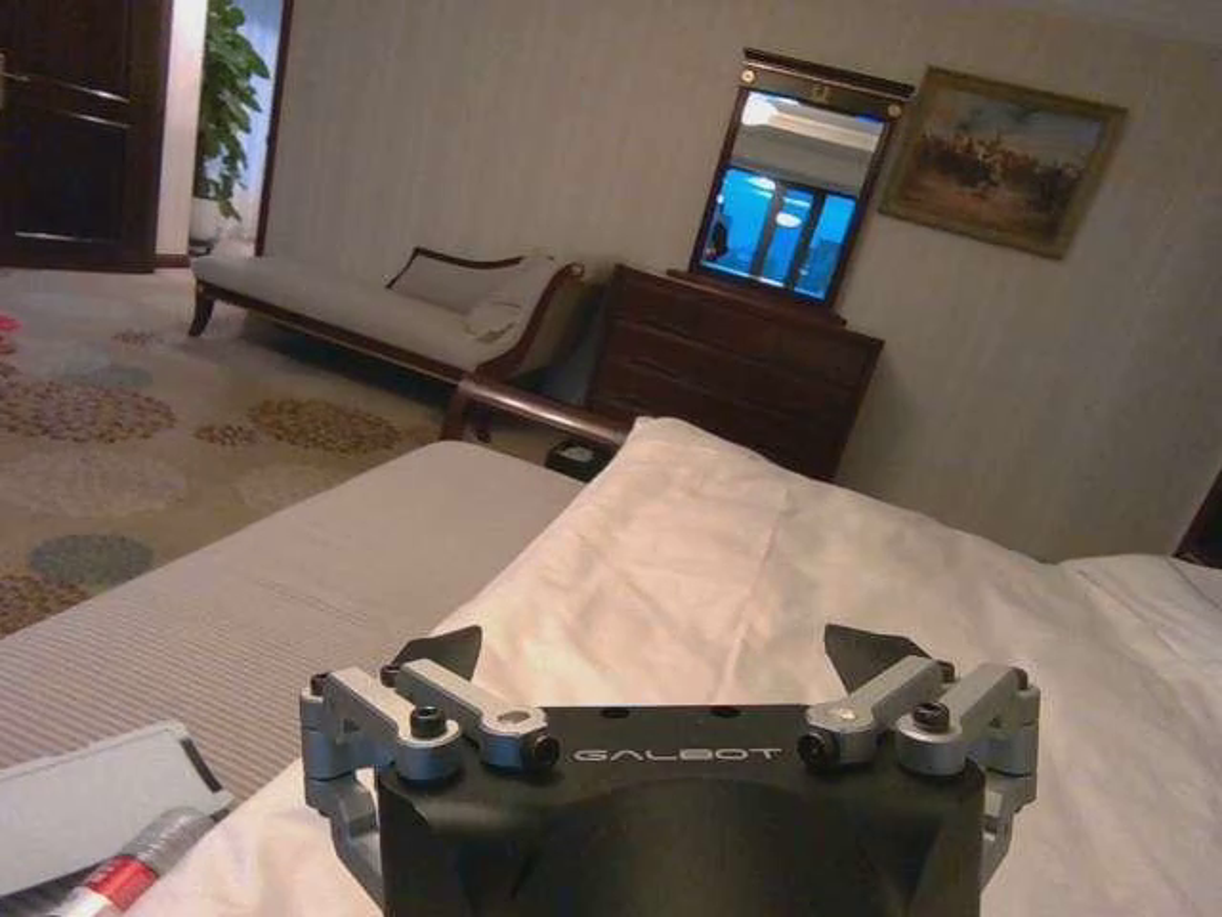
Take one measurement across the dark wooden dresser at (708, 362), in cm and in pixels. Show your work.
Actual size ≈ 110.1 cm
Opposite edges: (607, 332), (858, 406)
Apparent size = √((858 − 607)² + (406 − 332)²) = 262 px
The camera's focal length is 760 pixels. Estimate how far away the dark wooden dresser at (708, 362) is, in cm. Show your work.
Distance from the camera = focal length × actual size ÷ apparent size = 760 × 110.1 ÷ 262 = 319.4 cm
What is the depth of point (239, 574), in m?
1.078
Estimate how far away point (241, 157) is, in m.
5.177
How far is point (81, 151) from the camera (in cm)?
385.5
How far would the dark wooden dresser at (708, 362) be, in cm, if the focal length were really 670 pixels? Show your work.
Distance from the camera = focal length × actual size ÷ apparent size = 670 × 110.1 ÷ 262 = 281.6 cm
